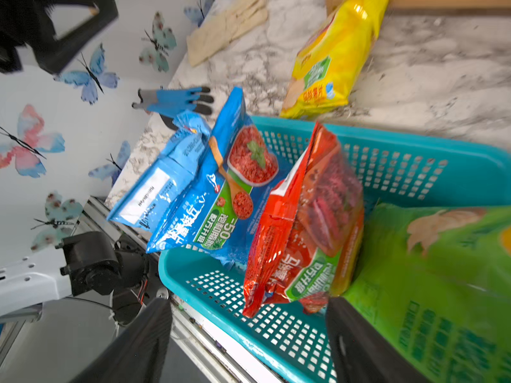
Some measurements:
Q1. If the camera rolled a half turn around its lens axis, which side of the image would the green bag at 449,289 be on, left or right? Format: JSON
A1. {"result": "left"}

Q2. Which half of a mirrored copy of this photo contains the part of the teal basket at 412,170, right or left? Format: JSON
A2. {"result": "left"}

